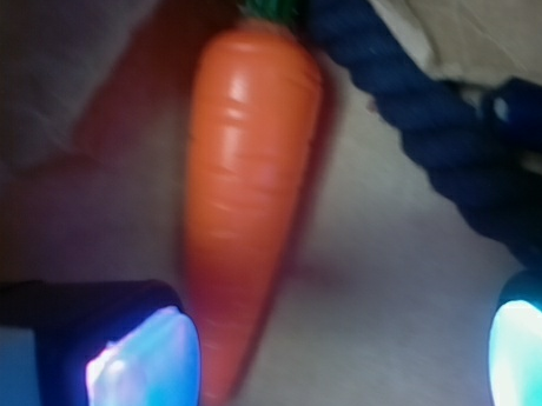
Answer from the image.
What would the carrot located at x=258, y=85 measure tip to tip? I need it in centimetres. 9.4 cm.
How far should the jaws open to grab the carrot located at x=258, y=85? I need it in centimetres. 2.5 cm.
